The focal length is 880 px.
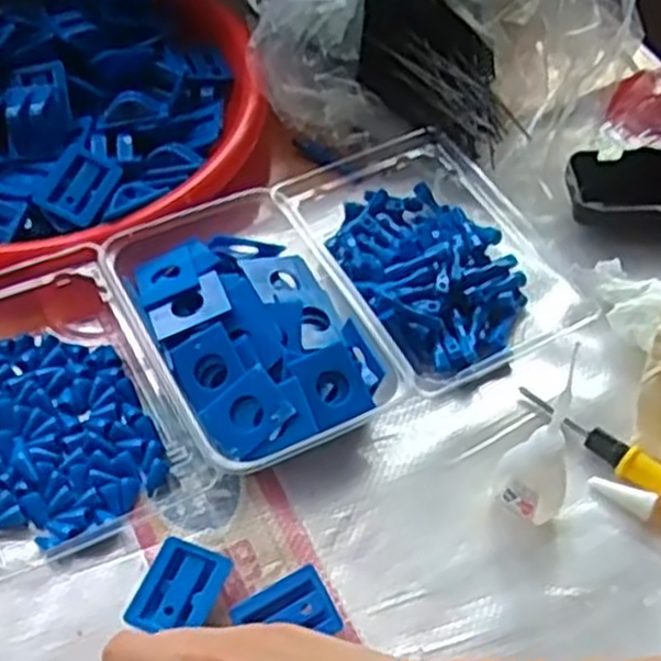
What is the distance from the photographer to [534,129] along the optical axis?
22.90 inches

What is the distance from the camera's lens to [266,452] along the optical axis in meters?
0.43

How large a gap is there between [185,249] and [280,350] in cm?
9.4

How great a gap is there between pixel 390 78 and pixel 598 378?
23.5 centimetres

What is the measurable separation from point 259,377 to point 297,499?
6.5cm

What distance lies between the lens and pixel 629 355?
18.86 inches

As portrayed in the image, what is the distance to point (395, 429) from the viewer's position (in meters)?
0.47

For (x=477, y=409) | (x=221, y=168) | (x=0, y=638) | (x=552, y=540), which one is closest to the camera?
(x=0, y=638)

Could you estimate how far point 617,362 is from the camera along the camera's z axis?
0.48m

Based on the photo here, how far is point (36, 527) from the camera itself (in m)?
0.42

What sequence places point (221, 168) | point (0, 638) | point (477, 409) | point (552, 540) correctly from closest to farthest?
point (0, 638)
point (552, 540)
point (477, 409)
point (221, 168)

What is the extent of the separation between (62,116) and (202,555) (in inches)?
11.82

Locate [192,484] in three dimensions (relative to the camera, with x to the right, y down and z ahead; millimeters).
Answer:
(-70, 78, 442)

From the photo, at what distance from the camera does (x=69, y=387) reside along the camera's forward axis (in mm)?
470

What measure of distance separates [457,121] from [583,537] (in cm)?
27.8

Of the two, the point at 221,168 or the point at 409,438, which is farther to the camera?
the point at 221,168

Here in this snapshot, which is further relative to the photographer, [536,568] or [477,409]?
[477,409]

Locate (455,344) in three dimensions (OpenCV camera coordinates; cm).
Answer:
(6.9, 0.8, 48.2)

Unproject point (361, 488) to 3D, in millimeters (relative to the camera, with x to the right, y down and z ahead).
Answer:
(16, 81, 444)

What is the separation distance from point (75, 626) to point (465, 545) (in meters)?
0.19

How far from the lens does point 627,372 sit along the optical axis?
47.6 cm

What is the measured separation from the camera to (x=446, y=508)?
43.2cm

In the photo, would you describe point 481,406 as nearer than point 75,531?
No
